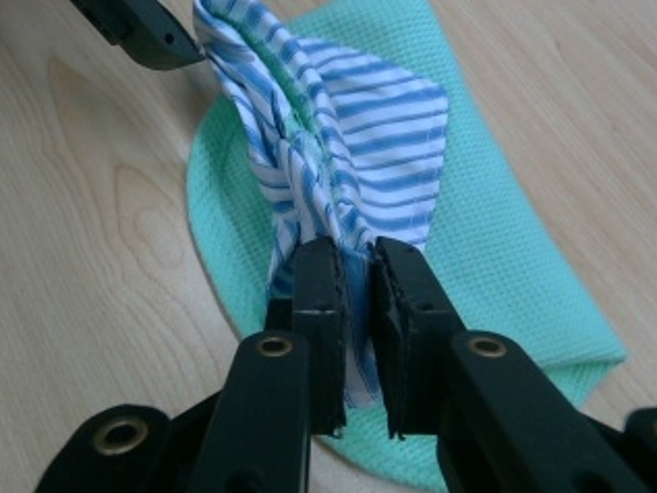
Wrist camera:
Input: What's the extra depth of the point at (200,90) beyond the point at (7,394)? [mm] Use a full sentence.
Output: The front-to-back separation from the point at (7,394) back to the point at (200,90) is 55 mm.
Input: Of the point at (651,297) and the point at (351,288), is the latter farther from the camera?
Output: nope
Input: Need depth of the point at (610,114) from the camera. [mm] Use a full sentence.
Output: From the viewpoint of this photo, the point at (610,114) is 229 mm away.
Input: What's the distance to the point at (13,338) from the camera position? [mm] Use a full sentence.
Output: The depth of the point at (13,338) is 134 mm.
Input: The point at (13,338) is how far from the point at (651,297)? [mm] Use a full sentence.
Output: Measured point to point, the point at (651,297) and the point at (13,338) are 238 mm apart.
